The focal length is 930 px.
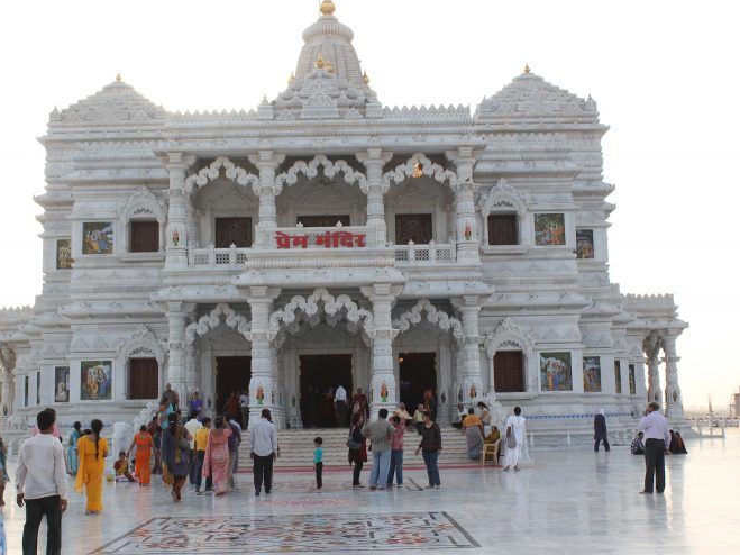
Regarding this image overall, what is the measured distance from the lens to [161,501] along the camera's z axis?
17.6 m

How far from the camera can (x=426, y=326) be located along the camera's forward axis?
3405cm

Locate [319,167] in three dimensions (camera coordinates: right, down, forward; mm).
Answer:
(-1820, -3944, 33477)

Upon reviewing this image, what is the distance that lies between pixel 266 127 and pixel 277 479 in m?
14.0

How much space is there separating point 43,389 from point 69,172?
9713 mm

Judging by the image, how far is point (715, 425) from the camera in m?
63.1

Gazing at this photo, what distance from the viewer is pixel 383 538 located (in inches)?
468

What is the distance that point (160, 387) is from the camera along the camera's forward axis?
33672 millimetres

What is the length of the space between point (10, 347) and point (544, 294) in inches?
971

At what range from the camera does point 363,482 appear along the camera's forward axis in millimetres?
20694

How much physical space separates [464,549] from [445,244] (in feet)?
74.2

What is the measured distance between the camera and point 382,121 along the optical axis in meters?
32.3

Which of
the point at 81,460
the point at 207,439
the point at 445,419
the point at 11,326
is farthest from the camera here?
the point at 11,326

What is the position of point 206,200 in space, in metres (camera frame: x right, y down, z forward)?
(-6.17, -2.90, 34.88)

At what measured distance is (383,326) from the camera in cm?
2975

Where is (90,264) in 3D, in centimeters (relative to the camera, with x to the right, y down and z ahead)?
(-1057, -49, 3493)

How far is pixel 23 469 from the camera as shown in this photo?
417 inches

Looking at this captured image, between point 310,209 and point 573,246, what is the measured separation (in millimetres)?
10072

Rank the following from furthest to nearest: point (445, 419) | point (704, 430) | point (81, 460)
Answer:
point (704, 430) > point (445, 419) > point (81, 460)

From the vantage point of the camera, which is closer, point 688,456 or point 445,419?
point 688,456

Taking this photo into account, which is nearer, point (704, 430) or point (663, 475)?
point (663, 475)

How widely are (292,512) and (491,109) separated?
30.7m

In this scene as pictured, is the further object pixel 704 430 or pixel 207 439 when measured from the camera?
pixel 704 430
